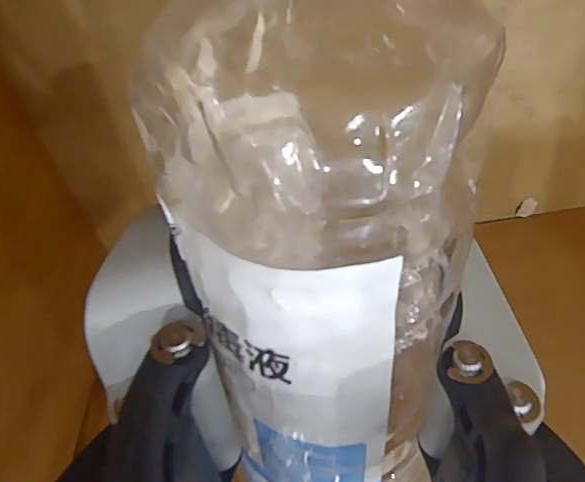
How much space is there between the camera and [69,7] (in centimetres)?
17.6

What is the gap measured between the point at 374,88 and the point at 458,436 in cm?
6.1

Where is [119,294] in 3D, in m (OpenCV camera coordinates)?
(-0.037, 0.012, 0.105)

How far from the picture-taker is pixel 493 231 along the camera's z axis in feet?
0.80

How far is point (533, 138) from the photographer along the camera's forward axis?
219 millimetres

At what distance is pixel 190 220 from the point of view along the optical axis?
0.07 meters

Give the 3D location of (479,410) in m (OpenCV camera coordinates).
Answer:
(0.032, 0.029, 0.078)

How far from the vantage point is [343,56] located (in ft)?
0.20

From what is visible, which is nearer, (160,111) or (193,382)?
(160,111)

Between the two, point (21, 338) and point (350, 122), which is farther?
point (21, 338)

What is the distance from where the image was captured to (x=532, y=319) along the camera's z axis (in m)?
0.20

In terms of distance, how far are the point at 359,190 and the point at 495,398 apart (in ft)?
0.15

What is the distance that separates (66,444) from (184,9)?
6.91 inches

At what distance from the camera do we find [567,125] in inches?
8.46

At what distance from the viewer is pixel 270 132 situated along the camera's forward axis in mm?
62

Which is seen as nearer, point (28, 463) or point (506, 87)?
point (28, 463)

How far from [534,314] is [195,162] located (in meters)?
0.18
